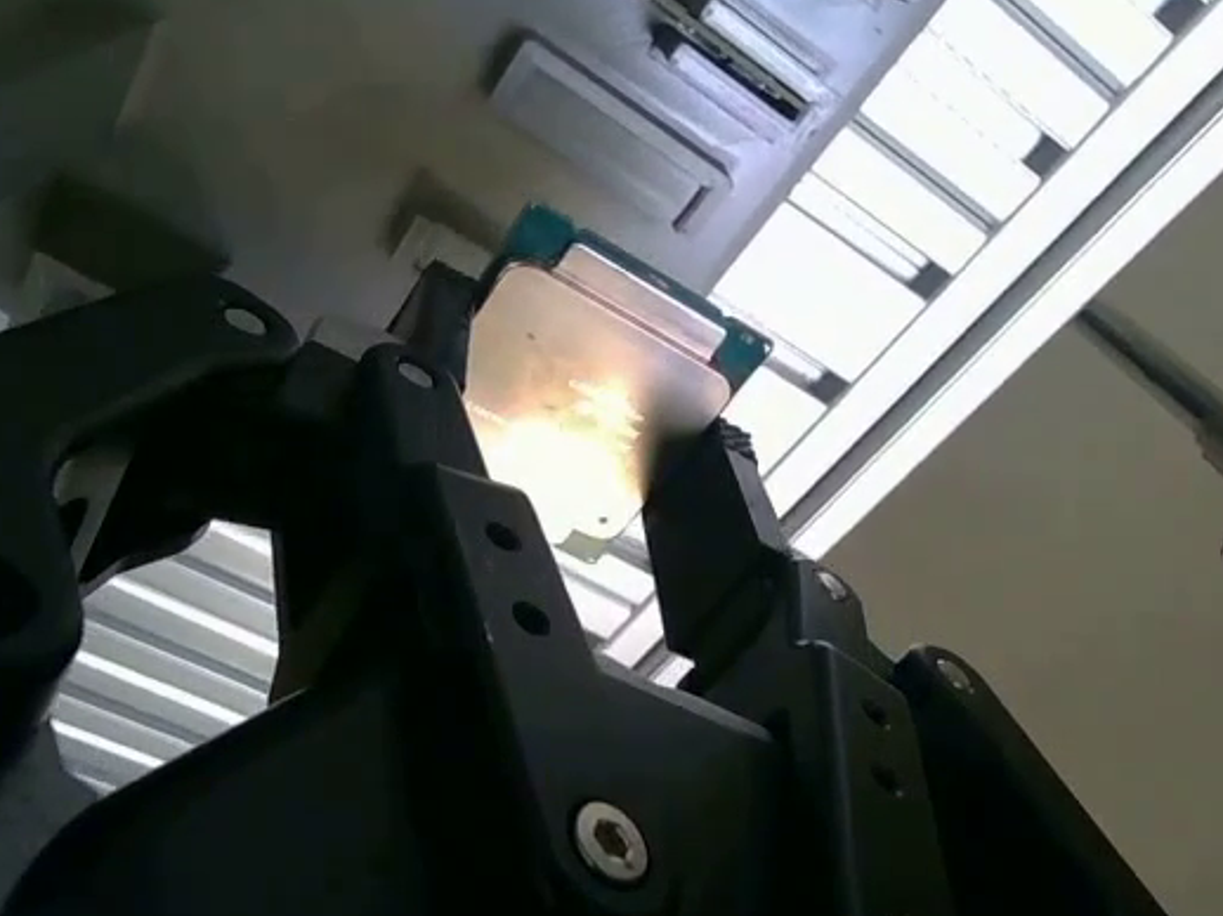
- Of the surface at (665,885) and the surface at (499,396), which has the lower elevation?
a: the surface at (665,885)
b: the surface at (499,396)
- b
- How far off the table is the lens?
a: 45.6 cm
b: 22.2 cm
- b
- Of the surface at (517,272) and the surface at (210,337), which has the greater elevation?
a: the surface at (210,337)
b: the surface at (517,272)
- a
